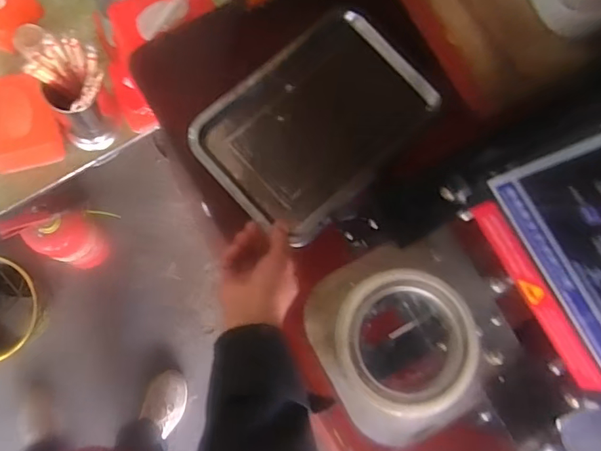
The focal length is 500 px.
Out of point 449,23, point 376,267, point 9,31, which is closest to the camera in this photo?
point 449,23

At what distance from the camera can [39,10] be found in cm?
84.0

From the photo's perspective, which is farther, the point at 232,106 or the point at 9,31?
the point at 9,31

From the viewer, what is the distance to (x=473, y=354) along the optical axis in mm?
450

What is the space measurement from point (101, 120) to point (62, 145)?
0.088 meters

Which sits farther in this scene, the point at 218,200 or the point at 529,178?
the point at 218,200

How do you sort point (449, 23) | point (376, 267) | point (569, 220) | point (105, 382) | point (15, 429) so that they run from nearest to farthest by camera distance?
point (569, 220)
point (449, 23)
point (376, 267)
point (15, 429)
point (105, 382)

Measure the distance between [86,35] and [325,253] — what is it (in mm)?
628

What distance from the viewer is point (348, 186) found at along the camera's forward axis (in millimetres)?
633

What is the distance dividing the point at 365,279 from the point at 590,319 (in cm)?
15.9

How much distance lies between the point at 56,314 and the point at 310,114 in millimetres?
915

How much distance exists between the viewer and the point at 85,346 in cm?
123.2

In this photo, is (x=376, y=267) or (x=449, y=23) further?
(x=376, y=267)

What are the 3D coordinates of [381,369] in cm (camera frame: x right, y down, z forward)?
(8.1, 15.2, 54.6)

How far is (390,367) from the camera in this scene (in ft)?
1.806

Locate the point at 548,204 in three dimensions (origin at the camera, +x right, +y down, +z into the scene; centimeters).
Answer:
(15.0, -1.3, 33.7)

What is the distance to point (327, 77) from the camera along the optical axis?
65.1 centimetres

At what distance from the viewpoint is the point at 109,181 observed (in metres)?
1.223

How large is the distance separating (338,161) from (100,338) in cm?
91.3

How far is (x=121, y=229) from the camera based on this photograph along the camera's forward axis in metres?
1.260

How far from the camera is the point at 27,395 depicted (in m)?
1.137

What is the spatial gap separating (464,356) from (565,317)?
94 mm

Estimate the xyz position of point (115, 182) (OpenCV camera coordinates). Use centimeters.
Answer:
(-48.0, -11.2, 123.0)
